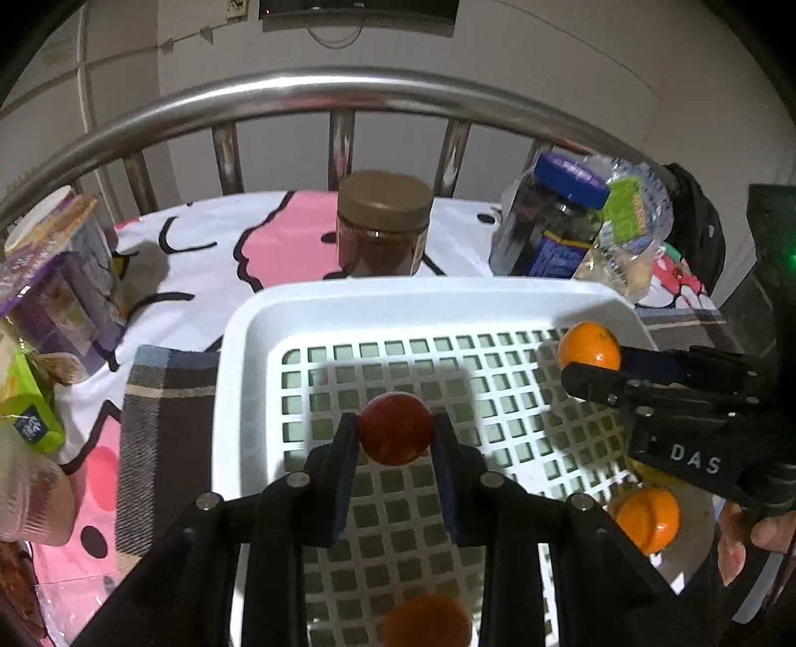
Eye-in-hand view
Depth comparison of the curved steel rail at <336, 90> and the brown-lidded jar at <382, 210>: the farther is the curved steel rail.
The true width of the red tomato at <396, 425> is 2.8 centimeters.
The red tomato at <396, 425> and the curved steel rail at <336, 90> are 33.1 centimeters apart.
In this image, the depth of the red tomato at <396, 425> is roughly 10.6 centimeters.
